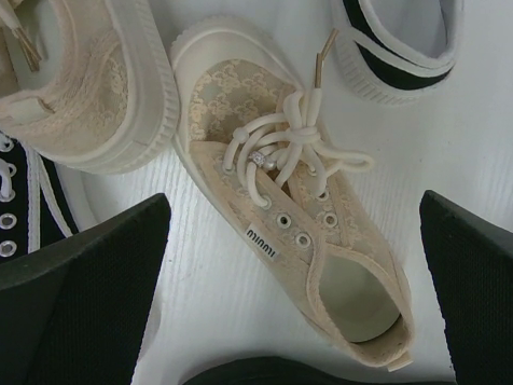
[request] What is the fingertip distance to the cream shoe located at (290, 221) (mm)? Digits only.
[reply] 98
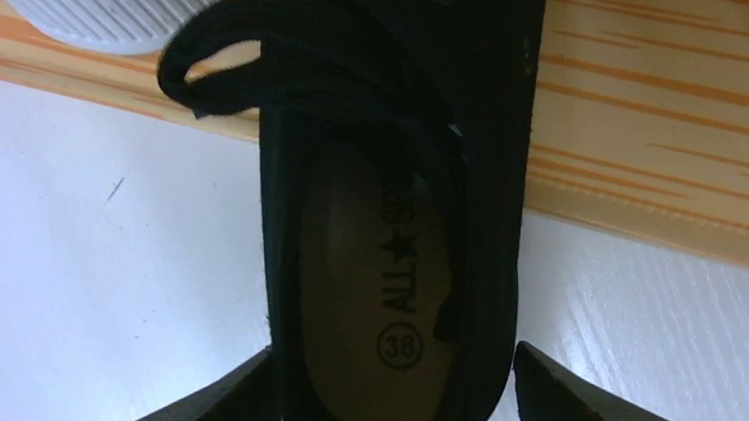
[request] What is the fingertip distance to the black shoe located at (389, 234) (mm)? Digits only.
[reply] 38
